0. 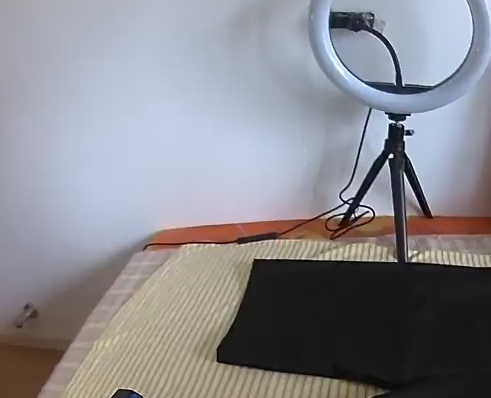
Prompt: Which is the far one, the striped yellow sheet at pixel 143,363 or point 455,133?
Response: point 455,133

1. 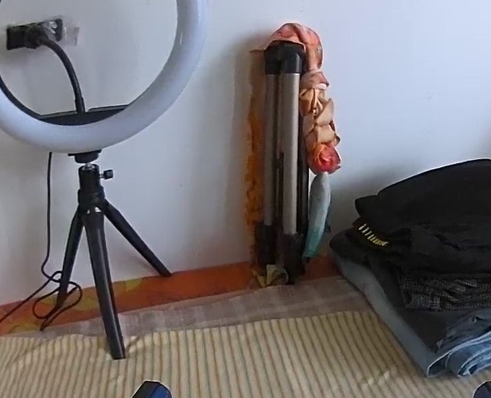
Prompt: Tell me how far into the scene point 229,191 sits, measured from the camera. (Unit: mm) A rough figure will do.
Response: 552 mm

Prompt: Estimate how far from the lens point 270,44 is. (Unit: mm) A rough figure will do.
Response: 466 mm

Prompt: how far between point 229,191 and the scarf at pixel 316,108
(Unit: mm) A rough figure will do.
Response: 162 mm

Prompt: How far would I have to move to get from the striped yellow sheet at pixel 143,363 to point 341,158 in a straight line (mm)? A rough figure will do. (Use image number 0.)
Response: 442 mm

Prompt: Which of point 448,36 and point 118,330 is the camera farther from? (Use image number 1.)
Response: point 448,36

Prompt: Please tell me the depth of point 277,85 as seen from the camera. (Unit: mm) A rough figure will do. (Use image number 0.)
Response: 643 mm

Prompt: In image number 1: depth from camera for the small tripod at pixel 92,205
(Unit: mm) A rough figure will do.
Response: 438 mm

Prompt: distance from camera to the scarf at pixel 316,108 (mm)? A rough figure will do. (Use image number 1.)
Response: 473 mm

